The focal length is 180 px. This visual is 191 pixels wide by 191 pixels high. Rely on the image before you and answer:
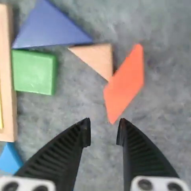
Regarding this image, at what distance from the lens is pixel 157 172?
0.266 ft

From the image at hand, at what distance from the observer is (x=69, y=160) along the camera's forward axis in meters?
0.089

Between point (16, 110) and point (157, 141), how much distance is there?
0.473 feet

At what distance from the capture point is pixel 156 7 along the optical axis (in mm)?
138

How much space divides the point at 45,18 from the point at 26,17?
0.020 metres

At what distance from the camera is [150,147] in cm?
9.8

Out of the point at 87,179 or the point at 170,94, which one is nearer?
the point at 170,94

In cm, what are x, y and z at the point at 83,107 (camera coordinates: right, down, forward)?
(-1.1, 1.2, 17.3)

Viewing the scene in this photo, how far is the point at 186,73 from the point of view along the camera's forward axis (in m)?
0.157

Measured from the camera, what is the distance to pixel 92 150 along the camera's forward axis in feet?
0.629

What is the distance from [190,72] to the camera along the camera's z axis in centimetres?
15.7

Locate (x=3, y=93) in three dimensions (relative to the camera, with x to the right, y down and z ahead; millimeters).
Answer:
(-82, -2, 162)

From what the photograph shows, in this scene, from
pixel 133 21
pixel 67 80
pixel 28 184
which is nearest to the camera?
pixel 28 184

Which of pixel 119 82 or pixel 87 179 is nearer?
pixel 119 82

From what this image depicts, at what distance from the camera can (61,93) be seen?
0.168m

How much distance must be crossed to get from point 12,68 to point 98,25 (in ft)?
0.264

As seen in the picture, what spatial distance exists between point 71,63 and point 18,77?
0.153 feet
